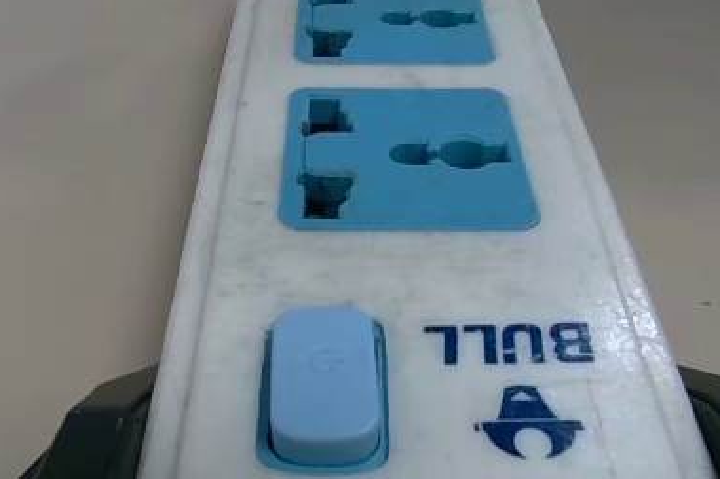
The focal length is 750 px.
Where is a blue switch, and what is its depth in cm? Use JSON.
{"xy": [323, 388], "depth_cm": 7.2}
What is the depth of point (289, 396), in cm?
7.1
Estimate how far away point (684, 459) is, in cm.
7.0
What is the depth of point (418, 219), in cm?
9.3
